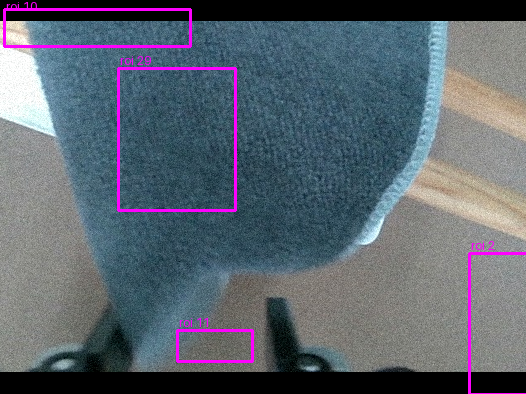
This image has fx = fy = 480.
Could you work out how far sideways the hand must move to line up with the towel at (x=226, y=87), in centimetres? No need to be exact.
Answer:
1 centimeter to the right.
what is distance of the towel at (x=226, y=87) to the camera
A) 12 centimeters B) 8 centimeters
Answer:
A)
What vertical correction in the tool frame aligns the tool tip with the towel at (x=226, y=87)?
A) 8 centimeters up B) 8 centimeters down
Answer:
A)
